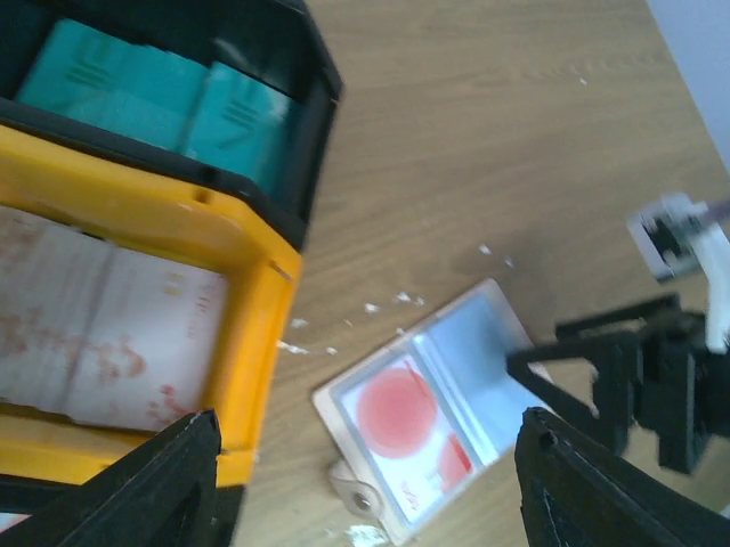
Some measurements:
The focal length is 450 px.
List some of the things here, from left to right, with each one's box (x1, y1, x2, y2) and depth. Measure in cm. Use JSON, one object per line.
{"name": "black plastic bin", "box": [0, 0, 342, 251], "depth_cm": 25.4}
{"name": "yellow plastic bin", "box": [0, 126, 301, 487], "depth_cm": 20.3}
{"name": "white box", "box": [0, 207, 112, 411], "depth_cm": 22.3}
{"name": "black plastic bin", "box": [0, 475, 246, 547], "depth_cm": 14.9}
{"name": "teal box", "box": [16, 19, 206, 149], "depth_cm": 26.2}
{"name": "white box", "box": [64, 250, 227, 431], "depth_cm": 23.0}
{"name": "teal box", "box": [181, 63, 298, 195], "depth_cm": 27.4}

